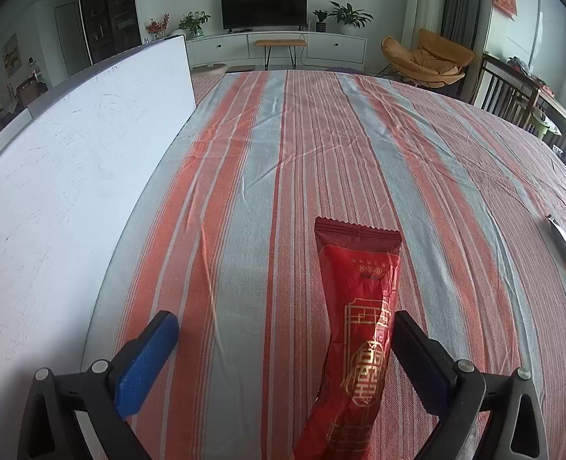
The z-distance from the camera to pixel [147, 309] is 11.4 cm.
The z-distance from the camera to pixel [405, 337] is 8.6 cm.
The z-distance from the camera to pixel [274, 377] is 9.5 cm.
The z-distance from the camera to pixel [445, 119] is 28.4 cm.
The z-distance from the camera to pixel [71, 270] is 9.3 cm.
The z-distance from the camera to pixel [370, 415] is 6.0 cm.
